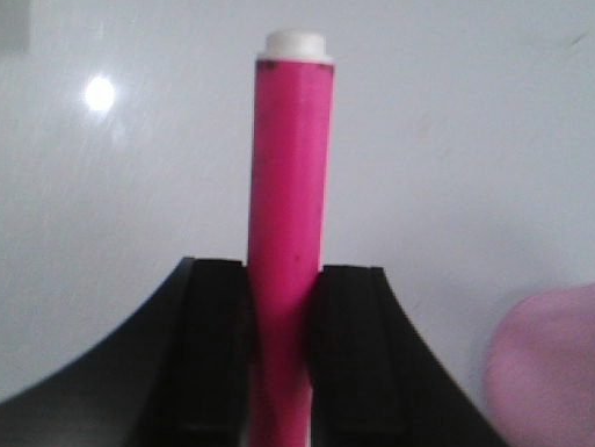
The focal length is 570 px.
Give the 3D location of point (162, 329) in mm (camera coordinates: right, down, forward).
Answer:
(-21, 16, 89)

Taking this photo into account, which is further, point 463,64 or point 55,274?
point 463,64

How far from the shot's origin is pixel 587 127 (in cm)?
27.9

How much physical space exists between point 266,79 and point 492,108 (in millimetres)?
207

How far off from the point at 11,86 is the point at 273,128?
0.201m

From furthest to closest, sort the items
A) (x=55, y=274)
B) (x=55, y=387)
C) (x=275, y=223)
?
(x=55, y=274), (x=275, y=223), (x=55, y=387)

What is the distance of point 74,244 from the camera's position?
0.795 ft

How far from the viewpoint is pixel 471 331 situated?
0.255m

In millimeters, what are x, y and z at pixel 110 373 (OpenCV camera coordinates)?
(-25, 20, 78)

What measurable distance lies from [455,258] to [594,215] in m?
0.071

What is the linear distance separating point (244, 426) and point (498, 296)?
7.90 inches

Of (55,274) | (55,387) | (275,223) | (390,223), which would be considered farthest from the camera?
(390,223)

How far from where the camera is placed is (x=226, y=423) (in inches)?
3.01

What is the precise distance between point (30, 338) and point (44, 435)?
188 millimetres

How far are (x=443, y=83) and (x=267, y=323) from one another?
0.665 ft

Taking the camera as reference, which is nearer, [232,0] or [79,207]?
[79,207]

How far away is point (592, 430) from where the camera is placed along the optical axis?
179mm

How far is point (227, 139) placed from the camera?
0.258m

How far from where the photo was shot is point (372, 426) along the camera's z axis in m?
0.076

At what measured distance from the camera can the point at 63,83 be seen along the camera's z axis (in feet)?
0.830

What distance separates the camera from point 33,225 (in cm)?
24.2

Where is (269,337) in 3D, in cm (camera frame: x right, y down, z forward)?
(-0.5, 2.1, 10.9)

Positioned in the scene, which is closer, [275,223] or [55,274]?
[275,223]
